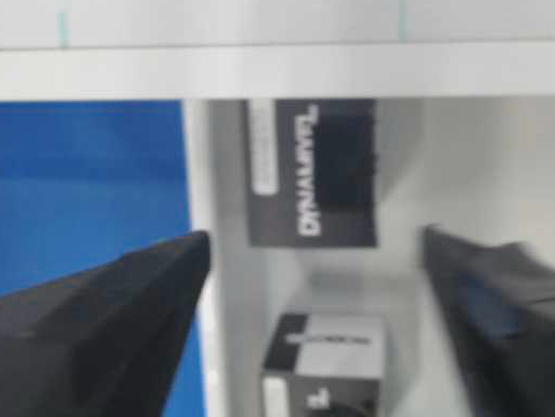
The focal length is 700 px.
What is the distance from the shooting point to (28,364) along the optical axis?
0.082 m

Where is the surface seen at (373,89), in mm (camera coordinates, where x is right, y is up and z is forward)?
(29, 35, 209)

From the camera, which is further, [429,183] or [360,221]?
[429,183]

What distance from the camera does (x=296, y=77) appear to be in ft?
0.693

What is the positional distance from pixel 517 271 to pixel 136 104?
0.220 metres

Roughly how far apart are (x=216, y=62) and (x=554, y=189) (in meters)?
0.160

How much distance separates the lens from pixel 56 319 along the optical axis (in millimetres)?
95

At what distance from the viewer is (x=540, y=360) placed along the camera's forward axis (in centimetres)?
9.7

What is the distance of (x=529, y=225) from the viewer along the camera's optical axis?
295 millimetres

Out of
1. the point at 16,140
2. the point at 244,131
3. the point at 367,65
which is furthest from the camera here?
the point at 16,140

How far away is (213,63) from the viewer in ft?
0.698

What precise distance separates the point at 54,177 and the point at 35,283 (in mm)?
54

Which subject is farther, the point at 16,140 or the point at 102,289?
the point at 16,140

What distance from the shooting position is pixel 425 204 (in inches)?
11.77

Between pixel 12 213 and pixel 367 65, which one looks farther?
pixel 12 213

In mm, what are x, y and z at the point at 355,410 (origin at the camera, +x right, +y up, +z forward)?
(31, -79, 272)

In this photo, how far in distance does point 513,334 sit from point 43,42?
17.1 cm

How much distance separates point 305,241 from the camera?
0.252 metres

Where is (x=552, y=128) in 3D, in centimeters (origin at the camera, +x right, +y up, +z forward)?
(11.3, 3.3, 28.5)

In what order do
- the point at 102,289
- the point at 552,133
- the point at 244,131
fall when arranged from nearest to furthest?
1. the point at 102,289
2. the point at 244,131
3. the point at 552,133

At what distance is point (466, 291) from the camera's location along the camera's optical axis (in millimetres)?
126

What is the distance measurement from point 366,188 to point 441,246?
105mm

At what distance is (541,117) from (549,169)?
2.2 centimetres
